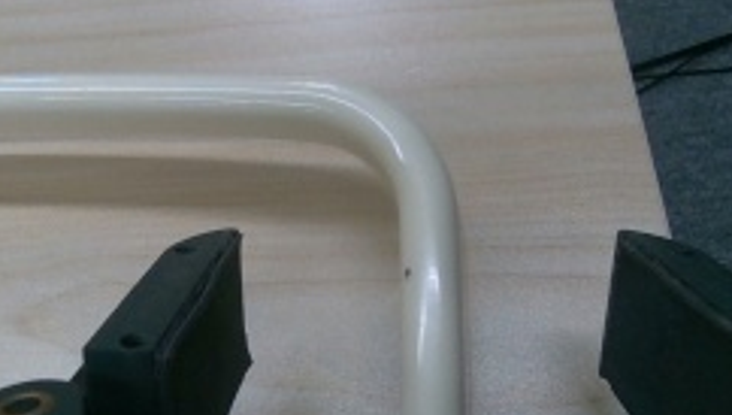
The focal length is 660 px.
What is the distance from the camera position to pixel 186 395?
0.07m

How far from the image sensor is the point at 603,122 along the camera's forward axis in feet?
0.46

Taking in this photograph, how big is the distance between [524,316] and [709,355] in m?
0.05

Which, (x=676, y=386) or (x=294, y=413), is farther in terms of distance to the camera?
(x=294, y=413)

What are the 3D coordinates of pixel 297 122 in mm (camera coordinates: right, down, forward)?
(-13, -17, 131)

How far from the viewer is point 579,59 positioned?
0.15 metres

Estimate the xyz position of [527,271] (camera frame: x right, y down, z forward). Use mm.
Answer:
(31, 12, 126)

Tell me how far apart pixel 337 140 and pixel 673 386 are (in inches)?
3.03

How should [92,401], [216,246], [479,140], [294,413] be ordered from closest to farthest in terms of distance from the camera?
[92,401], [216,246], [294,413], [479,140]

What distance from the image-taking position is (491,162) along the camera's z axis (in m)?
0.14

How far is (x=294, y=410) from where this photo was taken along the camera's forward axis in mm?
117

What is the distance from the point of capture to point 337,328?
12.4cm

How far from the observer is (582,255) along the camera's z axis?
4.96 inches

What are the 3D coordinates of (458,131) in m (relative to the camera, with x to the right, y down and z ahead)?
(0.020, -0.016, 0.144)

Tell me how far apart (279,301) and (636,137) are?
0.266 feet

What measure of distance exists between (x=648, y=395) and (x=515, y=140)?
0.07 metres

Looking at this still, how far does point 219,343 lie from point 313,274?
0.05 metres

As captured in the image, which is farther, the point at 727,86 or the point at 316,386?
the point at 727,86

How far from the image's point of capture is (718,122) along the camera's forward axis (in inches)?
36.53

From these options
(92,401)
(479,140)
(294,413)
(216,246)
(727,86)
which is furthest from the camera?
(727,86)

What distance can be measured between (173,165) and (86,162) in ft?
0.07

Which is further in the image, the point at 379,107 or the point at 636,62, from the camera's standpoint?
the point at 636,62

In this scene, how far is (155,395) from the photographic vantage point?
66 mm
